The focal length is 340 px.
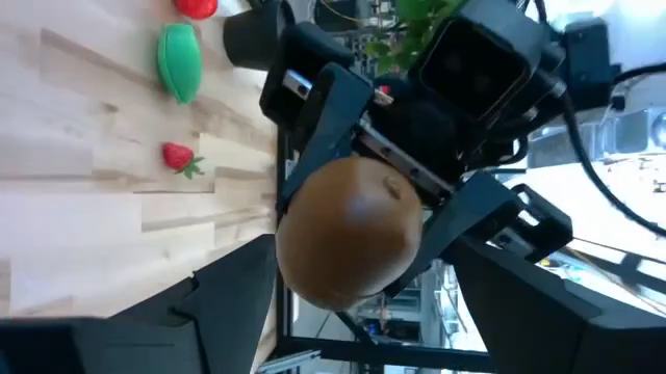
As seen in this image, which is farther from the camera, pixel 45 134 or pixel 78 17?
pixel 78 17

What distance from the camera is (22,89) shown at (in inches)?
9.90

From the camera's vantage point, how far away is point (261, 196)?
0.702m

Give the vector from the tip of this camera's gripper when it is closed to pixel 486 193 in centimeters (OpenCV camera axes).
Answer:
(6.2, -1.8, 5.2)

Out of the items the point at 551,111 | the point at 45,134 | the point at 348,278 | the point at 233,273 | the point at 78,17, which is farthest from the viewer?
the point at 78,17

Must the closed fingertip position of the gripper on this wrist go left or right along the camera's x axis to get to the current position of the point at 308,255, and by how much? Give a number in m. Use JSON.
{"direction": "left", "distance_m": 0.020}

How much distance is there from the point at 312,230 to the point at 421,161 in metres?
0.099

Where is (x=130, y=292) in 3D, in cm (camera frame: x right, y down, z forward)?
(-21.9, 10.8, 35.6)

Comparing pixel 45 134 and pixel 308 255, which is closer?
pixel 308 255

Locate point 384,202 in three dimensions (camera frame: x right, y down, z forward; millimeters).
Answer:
(16, 4, 111)

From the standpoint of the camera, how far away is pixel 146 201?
37.8cm

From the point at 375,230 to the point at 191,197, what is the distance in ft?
1.350

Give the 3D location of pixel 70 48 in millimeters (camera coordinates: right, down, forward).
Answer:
(-229, -123, 287)

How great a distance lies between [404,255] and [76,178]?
0.312 metres

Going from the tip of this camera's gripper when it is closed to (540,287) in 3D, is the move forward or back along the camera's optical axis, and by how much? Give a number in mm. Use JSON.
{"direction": "back", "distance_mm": 40}

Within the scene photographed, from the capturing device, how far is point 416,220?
0.383ft

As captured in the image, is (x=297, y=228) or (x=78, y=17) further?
(x=78, y=17)

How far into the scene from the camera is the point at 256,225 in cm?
67.9

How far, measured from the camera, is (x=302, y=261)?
0.120 meters

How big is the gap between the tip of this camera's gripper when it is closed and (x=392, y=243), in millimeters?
9

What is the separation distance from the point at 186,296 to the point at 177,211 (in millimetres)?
407

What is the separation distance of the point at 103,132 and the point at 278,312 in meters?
0.615

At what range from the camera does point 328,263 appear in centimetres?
11.6

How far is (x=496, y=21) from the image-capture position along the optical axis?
0.154 meters

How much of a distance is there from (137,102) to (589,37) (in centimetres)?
40.1

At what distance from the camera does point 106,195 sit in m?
0.325

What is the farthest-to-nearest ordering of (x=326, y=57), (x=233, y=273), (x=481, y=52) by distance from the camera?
(x=326, y=57)
(x=481, y=52)
(x=233, y=273)
